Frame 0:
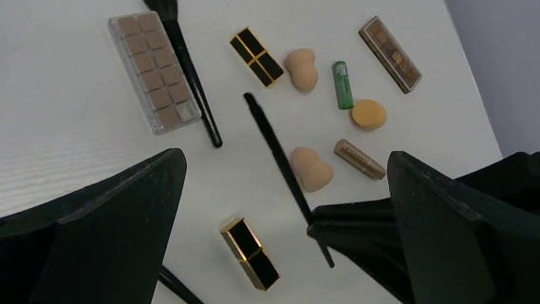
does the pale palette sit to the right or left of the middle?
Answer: left
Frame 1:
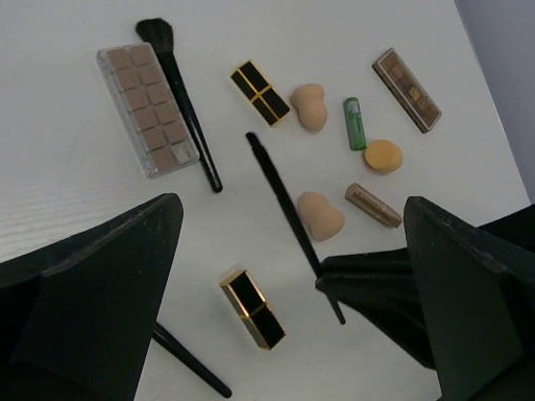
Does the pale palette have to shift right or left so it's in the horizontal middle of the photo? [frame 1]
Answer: right
